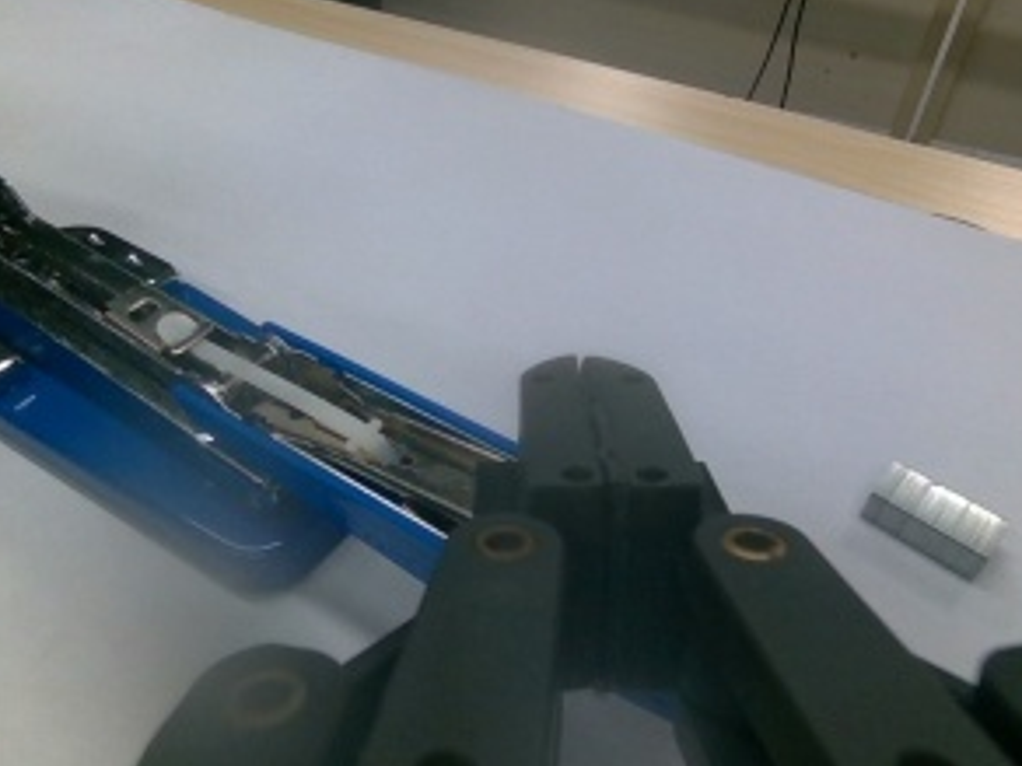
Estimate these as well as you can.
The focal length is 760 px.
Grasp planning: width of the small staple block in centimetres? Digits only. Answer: 1.4
